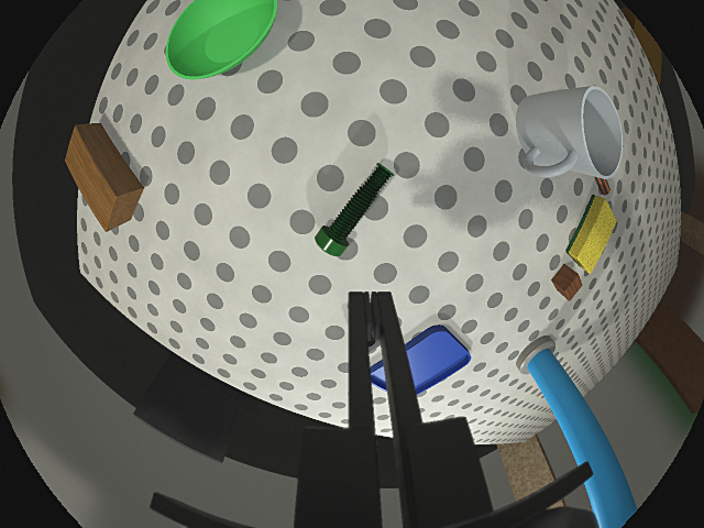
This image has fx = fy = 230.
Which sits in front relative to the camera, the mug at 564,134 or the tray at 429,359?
the mug

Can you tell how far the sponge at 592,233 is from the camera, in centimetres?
about 20.1 centimeters

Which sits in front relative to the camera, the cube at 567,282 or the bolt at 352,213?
the bolt

